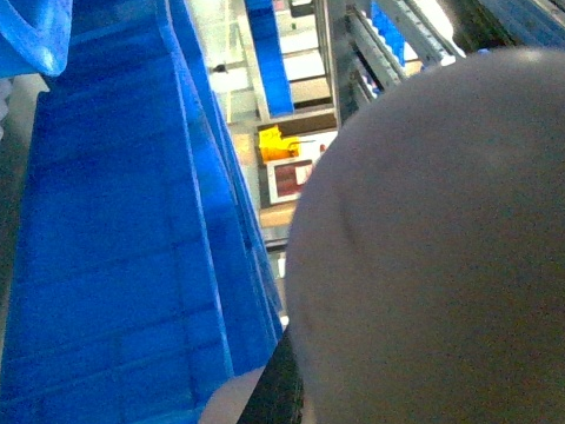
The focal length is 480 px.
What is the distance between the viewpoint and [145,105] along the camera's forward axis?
56.4cm

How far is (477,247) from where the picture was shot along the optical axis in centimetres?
5.4

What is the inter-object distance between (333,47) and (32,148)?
759 millimetres

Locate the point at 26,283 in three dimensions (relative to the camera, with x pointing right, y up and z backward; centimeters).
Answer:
(-21.3, -6.0, -40.1)

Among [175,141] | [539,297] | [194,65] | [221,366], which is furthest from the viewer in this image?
[194,65]

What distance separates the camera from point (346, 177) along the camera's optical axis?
6.5cm

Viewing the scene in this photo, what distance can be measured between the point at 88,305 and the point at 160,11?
1.430ft

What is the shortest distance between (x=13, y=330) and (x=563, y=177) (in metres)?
0.417

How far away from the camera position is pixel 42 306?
0.385 meters

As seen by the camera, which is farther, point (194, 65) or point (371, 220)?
point (194, 65)

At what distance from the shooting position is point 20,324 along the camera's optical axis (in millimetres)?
377

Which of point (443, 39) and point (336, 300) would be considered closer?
point (336, 300)

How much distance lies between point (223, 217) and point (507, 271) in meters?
0.770

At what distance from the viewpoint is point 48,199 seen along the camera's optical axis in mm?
464

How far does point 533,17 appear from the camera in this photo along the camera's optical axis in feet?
1.399

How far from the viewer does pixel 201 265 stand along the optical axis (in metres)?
0.402

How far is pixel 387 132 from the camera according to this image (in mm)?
63

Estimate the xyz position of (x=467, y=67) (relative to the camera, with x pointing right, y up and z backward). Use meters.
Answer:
(0.024, 0.019, -0.061)

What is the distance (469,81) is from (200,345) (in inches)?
12.95

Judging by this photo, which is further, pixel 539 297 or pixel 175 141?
pixel 175 141

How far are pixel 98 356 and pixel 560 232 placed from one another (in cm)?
36.3

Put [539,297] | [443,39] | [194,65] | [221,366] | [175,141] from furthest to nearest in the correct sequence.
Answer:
[194,65]
[443,39]
[175,141]
[221,366]
[539,297]

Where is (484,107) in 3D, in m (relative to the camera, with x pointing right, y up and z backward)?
(0.025, 0.013, -0.057)
